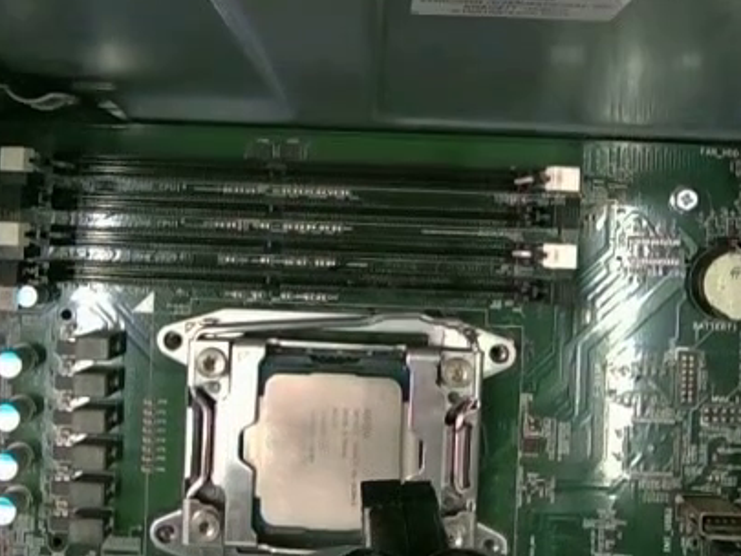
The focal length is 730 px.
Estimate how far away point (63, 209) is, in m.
0.207
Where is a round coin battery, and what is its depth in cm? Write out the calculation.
Pixel: (730, 282)
Edge pixels: (731, 247), (731, 320)
Size in the image = 320 - 247 = 73 px
True size ≈ 2.1 cm
Depth = focal length × true size / size in the image = 730 × 2.1 / 73 = 21.0 cm
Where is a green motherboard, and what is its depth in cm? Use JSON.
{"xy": [654, 384], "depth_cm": 20.9}
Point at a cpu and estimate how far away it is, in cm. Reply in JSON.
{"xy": [315, 447], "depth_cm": 20.1}
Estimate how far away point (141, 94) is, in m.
0.185
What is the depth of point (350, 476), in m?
0.201
